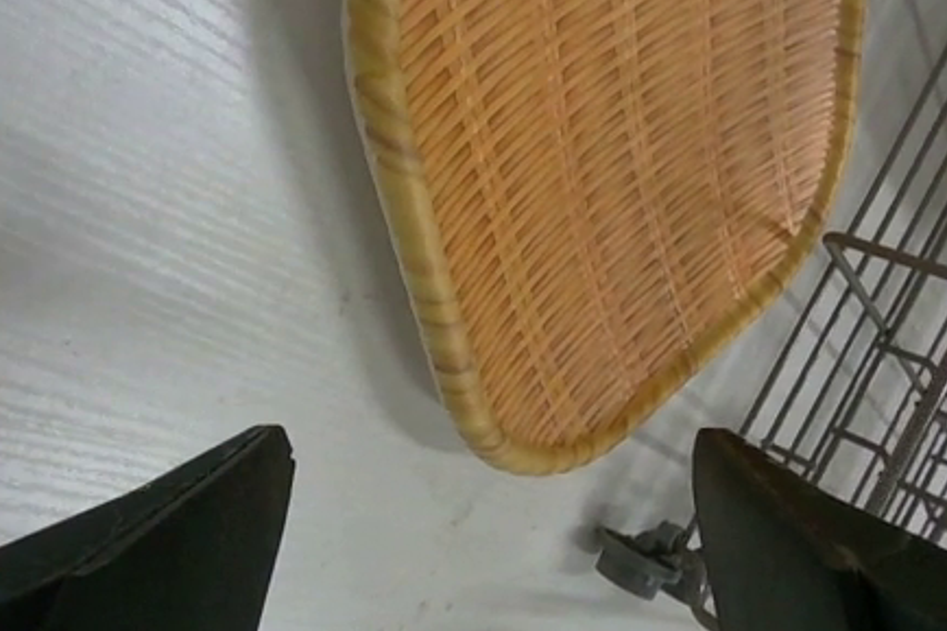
**From the wrist camera, does the orange-tan woven plate at (605,12) show up left or right of the gripper? Answer in a sentence.**
For alignment with the orange-tan woven plate at (605,12), the direction of travel is right.

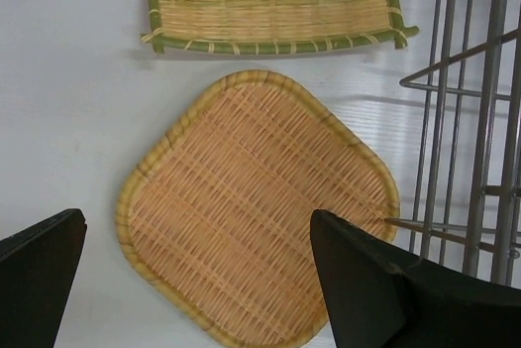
**From the wrist camera, does the rack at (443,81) show up left or right of the gripper? Answer in a sentence.**
For alignment with the rack, the direction of travel is right.

